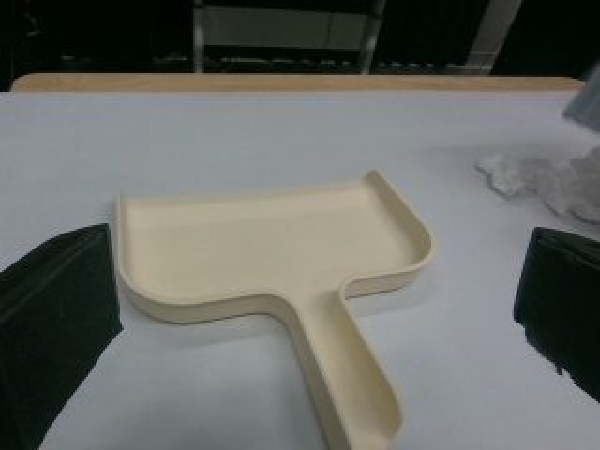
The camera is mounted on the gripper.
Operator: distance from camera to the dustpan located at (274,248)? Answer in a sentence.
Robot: The distance between the lens and the dustpan located at (274,248) is 0.239 metres.
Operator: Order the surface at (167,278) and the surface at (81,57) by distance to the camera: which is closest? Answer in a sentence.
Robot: Looking at the surface at (167,278) and the surface at (81,57), what sits nearer the lens is the surface at (167,278).
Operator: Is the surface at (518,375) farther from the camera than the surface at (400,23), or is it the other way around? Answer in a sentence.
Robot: Comparing how far the surface at (518,375) and the surface at (400,23) are from the camera, the farther is the surface at (400,23).
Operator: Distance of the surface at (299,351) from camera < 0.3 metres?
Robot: yes
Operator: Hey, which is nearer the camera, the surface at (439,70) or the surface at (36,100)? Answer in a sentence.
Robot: Of the surface at (439,70) and the surface at (36,100), the shallower in depth is the surface at (36,100).
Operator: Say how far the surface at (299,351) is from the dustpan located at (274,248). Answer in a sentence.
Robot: The distance of the surface at (299,351) from the dustpan located at (274,248) is about 0.069 metres.
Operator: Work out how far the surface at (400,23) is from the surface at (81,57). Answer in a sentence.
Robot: distance from the surface at (400,23) to the surface at (81,57) is roughly 1.638 metres
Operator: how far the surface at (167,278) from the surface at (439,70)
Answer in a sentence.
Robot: A straight line from the surface at (167,278) to the surface at (439,70) would be 2.672 metres long.
